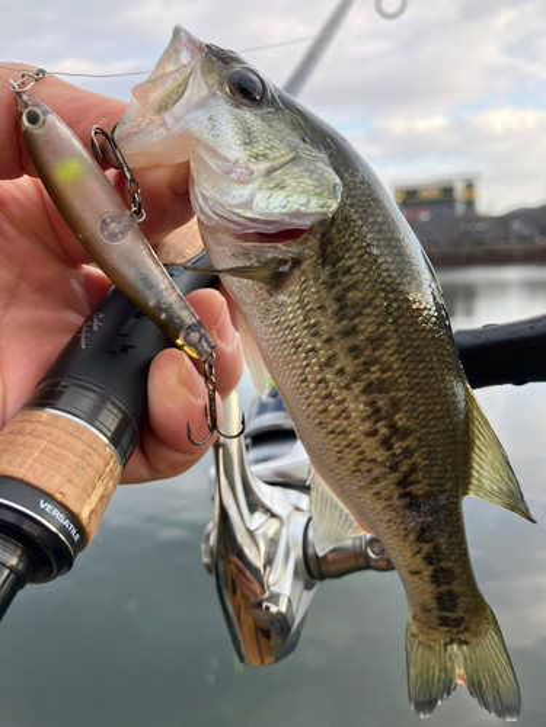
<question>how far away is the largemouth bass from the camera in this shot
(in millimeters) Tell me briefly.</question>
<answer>Roughly 205 mm from the viewpoint.</answer>
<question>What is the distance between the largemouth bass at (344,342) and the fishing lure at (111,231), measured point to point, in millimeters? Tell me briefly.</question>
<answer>Close to 63 mm.</answer>
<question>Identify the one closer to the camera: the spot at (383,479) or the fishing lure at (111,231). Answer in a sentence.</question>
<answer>The fishing lure at (111,231) sits closer.</answer>
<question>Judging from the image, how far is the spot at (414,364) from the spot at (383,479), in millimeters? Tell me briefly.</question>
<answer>About 31 mm, straight-line.</answer>
